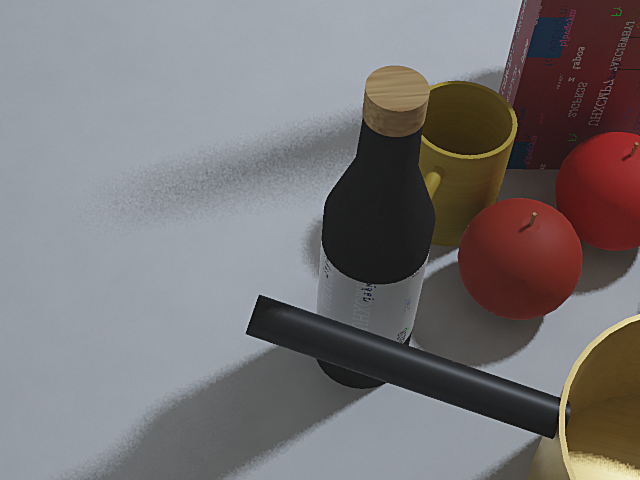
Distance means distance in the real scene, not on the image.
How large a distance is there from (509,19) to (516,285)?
318mm

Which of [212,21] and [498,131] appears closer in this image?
[498,131]

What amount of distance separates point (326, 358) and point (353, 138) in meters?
0.277

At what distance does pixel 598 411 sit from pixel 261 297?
24.0 centimetres

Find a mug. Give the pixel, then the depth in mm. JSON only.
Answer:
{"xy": [464, 132], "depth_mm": 702}

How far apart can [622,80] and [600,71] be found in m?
0.019

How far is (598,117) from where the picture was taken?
2.304ft

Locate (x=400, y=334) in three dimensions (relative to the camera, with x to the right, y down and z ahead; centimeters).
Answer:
(4.7, 5.5, 59.0)

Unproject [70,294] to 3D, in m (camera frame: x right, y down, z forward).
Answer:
(-0.164, 0.036, 0.662)

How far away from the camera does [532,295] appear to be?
617mm

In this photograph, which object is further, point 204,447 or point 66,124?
point 66,124

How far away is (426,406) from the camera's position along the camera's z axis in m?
0.624

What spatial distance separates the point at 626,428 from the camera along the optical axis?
616 millimetres

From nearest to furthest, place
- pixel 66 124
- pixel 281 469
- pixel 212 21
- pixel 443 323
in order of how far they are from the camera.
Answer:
pixel 281 469, pixel 443 323, pixel 66 124, pixel 212 21

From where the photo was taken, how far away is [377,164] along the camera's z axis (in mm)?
485

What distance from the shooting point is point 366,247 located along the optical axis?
516 millimetres

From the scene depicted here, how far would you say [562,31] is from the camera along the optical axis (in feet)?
2.096

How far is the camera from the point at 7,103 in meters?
0.764
